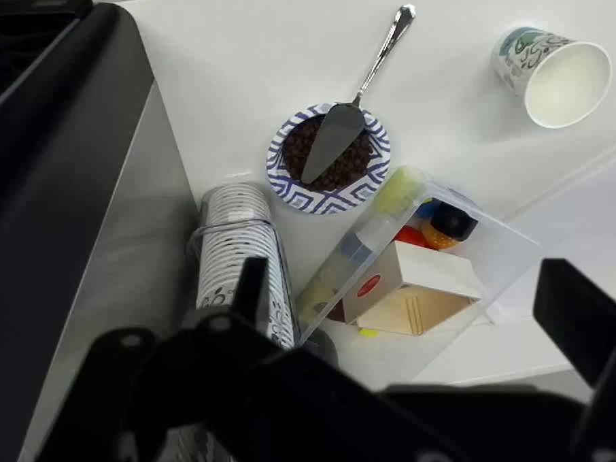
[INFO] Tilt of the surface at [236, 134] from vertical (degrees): 90
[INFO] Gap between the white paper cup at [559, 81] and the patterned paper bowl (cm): 13.9
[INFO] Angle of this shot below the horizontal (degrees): 52
